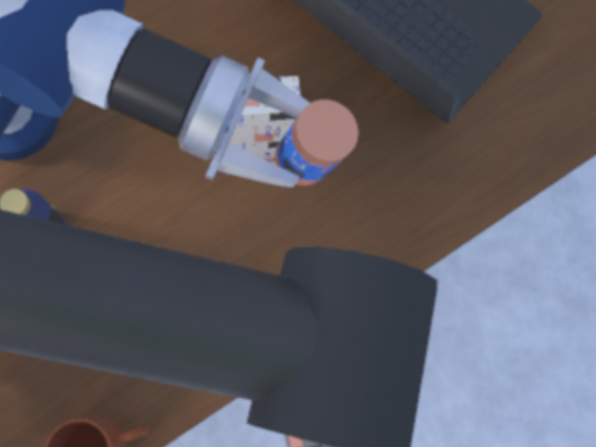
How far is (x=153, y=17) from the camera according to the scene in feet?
3.345

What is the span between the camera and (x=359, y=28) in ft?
2.771

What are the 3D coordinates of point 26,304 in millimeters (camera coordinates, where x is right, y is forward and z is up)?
(-119, 321, -36)

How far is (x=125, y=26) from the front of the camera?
545mm

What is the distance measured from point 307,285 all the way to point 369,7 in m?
0.748

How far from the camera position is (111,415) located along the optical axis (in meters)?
0.892

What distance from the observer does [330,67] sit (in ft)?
3.331

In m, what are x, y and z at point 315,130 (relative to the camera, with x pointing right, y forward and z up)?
(0.013, 0.539, 0.068)

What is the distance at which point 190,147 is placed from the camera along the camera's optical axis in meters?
0.563

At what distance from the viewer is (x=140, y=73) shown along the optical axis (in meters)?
0.539

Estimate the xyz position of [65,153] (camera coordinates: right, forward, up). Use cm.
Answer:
(-30.9, 96.6, 9.3)

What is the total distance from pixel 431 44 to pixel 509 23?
4.65 inches

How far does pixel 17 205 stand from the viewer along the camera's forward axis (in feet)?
2.669

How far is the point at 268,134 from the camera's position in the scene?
2.821 feet
